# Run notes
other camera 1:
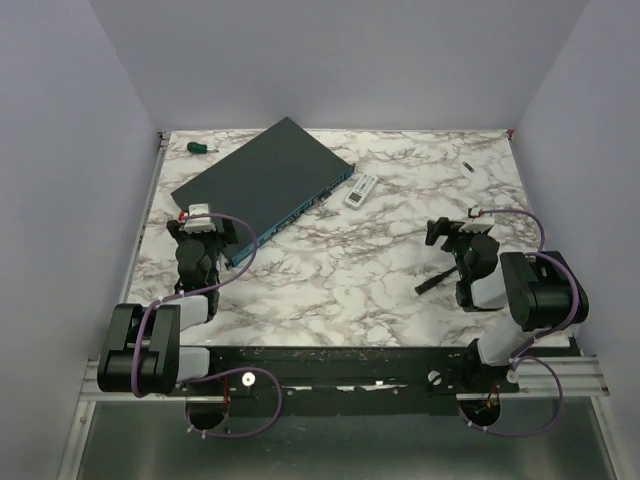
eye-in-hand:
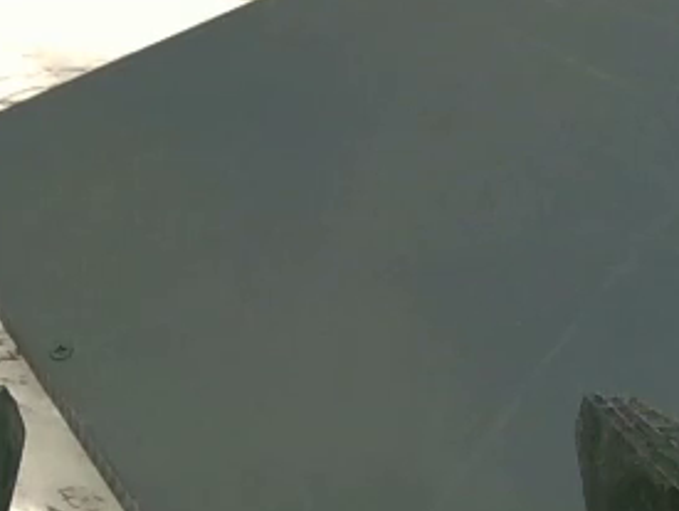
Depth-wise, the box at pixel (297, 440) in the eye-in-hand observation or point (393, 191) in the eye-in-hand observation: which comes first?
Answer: the box at pixel (297, 440) in the eye-in-hand observation
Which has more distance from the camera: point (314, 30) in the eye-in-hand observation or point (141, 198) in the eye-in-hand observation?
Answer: point (314, 30) in the eye-in-hand observation
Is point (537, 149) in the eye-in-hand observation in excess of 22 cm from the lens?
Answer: yep
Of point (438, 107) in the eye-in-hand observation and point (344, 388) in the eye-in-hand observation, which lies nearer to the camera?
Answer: point (344, 388) in the eye-in-hand observation
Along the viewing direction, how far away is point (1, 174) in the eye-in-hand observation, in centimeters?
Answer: 30.0 cm
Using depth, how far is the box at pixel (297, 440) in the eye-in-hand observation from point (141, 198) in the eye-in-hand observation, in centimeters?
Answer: 9.6 cm
